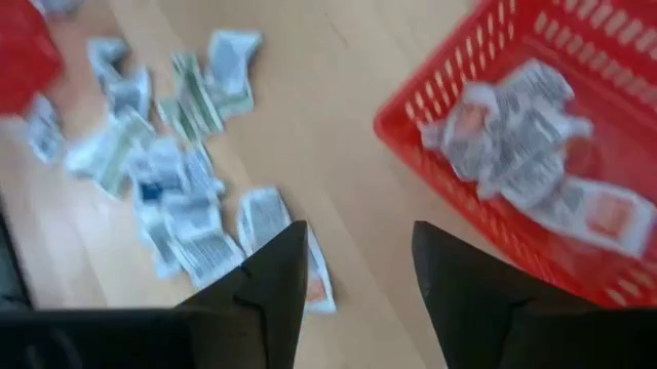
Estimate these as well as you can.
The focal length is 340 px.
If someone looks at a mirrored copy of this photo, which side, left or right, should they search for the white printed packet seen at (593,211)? left
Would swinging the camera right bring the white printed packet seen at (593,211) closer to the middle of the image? yes
